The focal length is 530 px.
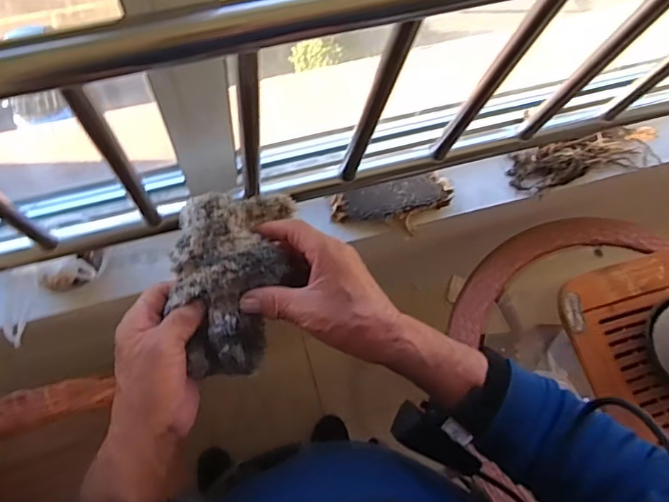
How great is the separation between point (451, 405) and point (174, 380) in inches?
8.42

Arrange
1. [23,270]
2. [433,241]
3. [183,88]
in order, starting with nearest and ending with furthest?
[183,88], [23,270], [433,241]

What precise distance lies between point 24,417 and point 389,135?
0.65m

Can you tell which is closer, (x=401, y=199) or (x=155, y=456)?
(x=155, y=456)

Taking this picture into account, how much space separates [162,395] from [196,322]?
0.200 feet

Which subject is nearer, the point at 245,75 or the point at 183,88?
the point at 245,75

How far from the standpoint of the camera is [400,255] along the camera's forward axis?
1644mm

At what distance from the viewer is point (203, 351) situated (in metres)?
0.45

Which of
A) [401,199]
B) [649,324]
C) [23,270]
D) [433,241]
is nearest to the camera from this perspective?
[23,270]

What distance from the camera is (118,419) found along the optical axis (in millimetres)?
399

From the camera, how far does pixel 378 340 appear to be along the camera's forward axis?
1.378 ft

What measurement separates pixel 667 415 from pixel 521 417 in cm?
65.0

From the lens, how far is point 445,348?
425 millimetres

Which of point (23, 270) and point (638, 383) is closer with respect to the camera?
point (23, 270)

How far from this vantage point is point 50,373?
1.03 metres

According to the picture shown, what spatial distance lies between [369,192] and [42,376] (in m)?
0.73

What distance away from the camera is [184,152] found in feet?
2.23

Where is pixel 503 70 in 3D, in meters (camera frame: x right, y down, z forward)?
(0.164, -0.180, 0.530)

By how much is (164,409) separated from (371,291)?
0.592 feet

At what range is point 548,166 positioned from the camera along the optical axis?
0.89m

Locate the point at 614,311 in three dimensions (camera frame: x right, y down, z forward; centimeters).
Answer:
(45.6, 9.2, 95.2)

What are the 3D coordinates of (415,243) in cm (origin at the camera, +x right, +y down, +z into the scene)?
(23.1, -3.1, 162.4)

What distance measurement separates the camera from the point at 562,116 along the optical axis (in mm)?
823
